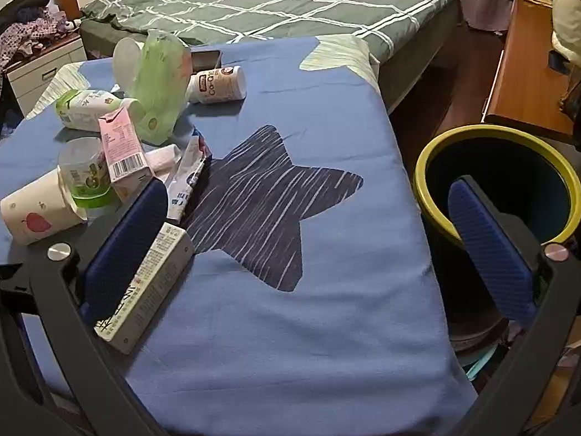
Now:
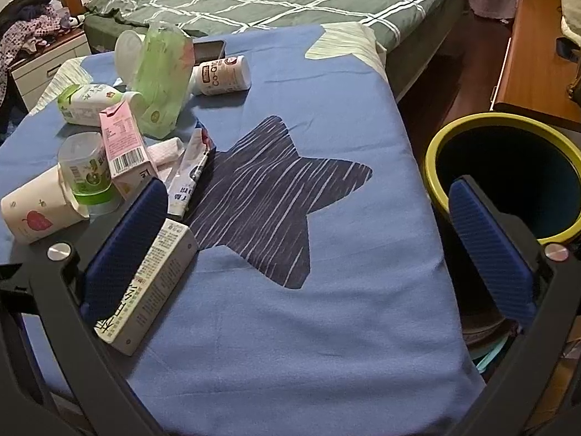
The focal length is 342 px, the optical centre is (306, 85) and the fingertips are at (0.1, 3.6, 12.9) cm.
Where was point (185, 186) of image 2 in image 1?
[182, 191]
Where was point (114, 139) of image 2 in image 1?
[113, 144]
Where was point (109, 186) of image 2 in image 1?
[108, 190]
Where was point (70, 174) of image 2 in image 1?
[69, 178]
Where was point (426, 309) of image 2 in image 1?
[414, 312]
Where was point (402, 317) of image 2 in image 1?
[390, 320]
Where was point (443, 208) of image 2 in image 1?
[431, 216]
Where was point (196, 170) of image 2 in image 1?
[192, 176]
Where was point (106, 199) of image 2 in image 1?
[105, 202]
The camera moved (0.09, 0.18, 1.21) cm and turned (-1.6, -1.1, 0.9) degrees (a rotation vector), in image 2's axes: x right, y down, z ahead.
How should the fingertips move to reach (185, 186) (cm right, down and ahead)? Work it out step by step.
In image 1: (182, 191)
Lens distortion: too large to triangulate
Depth by eye: about 29.6 cm
Right of the camera: about -11.4 cm
Down from the camera: about 9.4 cm
From the fingertips = (right, down, depth) - fingertips = (-11.4, 9.4, 29.6) - (0.1, 3.6, 12.9) = (-11.5, 5.8, 16.7) cm
Would closing now pinch that exact spot? no
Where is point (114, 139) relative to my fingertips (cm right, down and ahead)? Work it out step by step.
In image 1: (113, 144)
Lens distortion: too large to triangulate
Depth by eye: about 29.6 cm
Right of the camera: about -19.1 cm
Down from the camera: about 5.3 cm
From the fingertips = (right, down, depth) - fingertips = (-19.1, 5.3, 29.6) - (0.1, 3.6, 12.9) = (-19.2, 1.7, 16.7) cm
Would closing now pinch that exact spot? no
